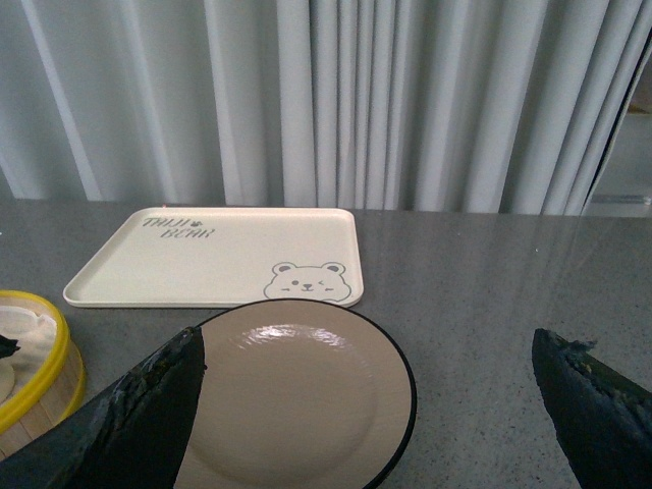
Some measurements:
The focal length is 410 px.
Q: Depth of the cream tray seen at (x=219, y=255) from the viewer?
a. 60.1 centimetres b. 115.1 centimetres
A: a.
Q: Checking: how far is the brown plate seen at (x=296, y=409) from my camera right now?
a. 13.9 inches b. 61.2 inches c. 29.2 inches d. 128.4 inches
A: a.
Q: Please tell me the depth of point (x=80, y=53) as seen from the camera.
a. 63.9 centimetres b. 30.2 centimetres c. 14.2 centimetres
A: a.
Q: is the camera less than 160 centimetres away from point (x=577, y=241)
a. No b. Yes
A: b.
